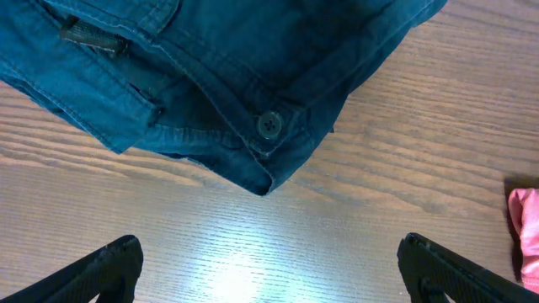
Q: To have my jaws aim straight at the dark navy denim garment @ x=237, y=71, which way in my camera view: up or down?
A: up
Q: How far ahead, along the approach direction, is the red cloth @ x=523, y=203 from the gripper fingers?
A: 14.6 cm
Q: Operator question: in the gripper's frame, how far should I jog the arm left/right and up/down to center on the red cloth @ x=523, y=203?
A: right by 24.7 cm and down by 9.0 cm
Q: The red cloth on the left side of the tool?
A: no
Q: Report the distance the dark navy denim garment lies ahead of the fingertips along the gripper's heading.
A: 9.2 cm
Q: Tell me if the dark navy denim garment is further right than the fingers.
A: no
